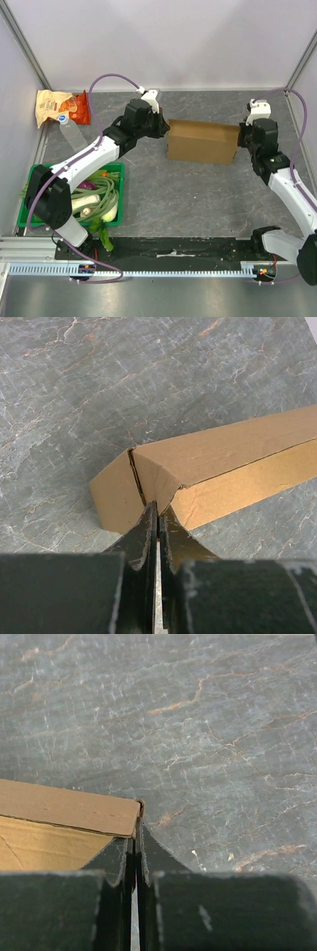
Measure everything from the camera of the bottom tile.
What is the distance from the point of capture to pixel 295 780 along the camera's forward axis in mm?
383

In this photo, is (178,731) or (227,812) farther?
(178,731)

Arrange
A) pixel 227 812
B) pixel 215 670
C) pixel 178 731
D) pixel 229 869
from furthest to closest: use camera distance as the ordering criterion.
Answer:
pixel 215 670 → pixel 178 731 → pixel 227 812 → pixel 229 869

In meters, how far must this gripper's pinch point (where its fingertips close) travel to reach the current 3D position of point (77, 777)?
0.235

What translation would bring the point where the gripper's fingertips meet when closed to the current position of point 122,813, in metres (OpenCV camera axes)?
(-0.007, -0.006, 0.004)

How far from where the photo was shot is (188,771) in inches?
14.74

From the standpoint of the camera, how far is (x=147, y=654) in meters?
0.434

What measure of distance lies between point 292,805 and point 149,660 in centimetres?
31.8

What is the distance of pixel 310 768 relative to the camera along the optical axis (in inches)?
15.39

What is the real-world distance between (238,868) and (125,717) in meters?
0.267

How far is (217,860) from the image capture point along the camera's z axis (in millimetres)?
339

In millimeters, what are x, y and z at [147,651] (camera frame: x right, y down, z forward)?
(-19, -240, 436)

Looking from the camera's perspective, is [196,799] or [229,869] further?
[196,799]

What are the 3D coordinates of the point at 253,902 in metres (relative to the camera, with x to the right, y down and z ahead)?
(0.012, 0.014, 0.033)

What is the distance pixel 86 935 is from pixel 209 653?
0.493 m

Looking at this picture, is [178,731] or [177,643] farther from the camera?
[177,643]

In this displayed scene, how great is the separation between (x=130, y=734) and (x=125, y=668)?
123mm

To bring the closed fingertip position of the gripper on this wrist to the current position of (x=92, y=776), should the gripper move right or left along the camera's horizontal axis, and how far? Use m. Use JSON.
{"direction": "left", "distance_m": 0.080}

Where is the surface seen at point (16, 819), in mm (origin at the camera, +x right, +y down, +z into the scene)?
(-85, 16, 148)

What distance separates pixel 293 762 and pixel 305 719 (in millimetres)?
81

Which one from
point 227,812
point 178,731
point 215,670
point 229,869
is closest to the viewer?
point 229,869

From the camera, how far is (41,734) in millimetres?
375

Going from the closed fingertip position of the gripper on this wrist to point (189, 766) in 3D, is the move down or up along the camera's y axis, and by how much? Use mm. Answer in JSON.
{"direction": "up", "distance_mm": 56}

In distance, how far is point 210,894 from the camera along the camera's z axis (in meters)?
0.033

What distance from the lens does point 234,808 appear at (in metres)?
0.363

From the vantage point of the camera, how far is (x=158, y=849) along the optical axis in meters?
0.099

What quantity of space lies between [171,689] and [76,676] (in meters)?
0.156
